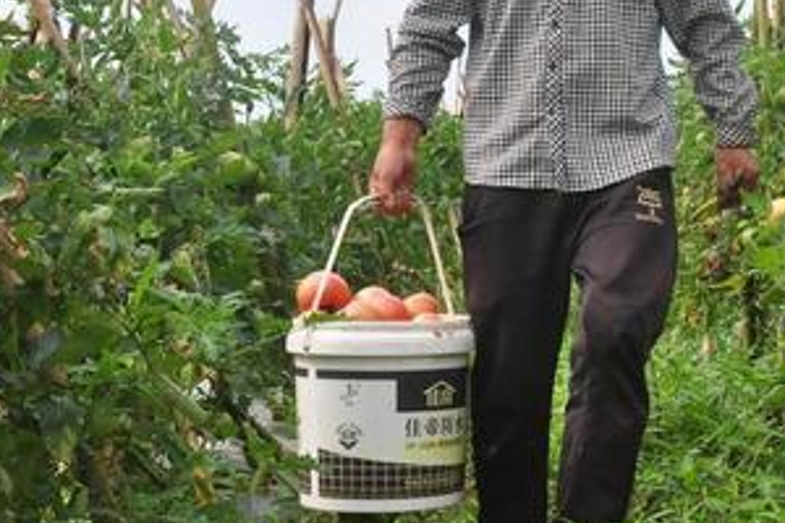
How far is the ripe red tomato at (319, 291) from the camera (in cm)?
326.2
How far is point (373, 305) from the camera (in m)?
3.105
